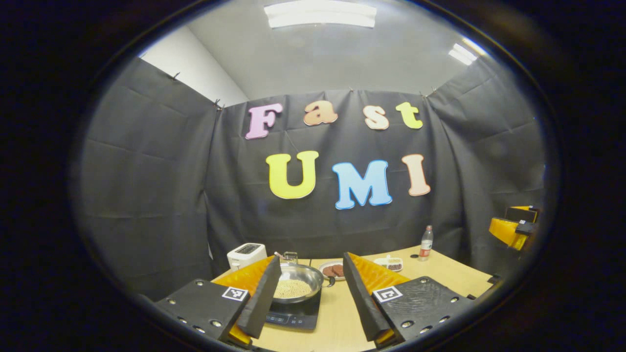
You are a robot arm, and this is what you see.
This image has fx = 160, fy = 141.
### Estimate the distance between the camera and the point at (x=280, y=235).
Approx. 94.2 cm.

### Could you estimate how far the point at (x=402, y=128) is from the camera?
Approx. 102.9 cm.

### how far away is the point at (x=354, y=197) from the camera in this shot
Approx. 96.4 cm.

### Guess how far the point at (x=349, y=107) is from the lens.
Approx. 110.1 cm.

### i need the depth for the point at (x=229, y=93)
Approx. 181.0 cm.

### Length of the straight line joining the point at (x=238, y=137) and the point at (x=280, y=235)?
Approx. 87.7 cm.

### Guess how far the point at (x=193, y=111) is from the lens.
Approx. 87.3 cm.

